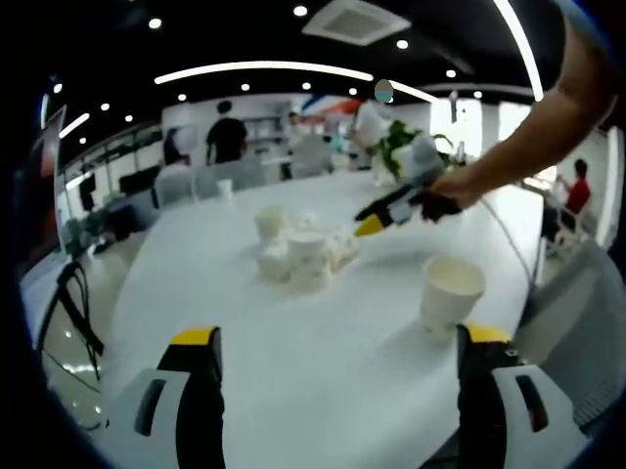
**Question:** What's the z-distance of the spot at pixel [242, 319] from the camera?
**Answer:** 257 mm

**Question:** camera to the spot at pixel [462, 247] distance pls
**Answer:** 416 mm

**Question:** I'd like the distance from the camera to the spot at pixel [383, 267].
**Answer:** 368 mm

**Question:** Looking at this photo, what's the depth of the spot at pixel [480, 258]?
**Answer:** 371 mm

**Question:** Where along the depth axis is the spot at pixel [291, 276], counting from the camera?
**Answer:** 319 mm

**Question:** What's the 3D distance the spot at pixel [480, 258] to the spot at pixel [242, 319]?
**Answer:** 468 mm

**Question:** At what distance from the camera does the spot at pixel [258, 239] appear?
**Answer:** 484 mm

